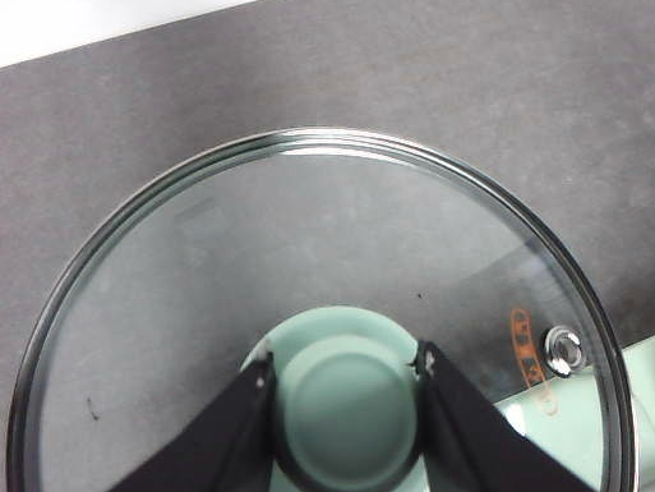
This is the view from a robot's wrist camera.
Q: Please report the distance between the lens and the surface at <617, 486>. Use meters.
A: I'd say 0.149 meters.
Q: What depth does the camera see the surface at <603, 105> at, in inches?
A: Roughly 18.9 inches from the viewpoint.
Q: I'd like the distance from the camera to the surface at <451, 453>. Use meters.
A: The surface at <451, 453> sits about 0.091 meters away.
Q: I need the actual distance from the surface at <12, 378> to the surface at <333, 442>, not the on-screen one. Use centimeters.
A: Somewhere around 36.0 centimeters.
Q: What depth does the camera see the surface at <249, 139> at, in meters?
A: I'd estimate 0.167 meters.
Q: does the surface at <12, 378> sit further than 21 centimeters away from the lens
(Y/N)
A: Y
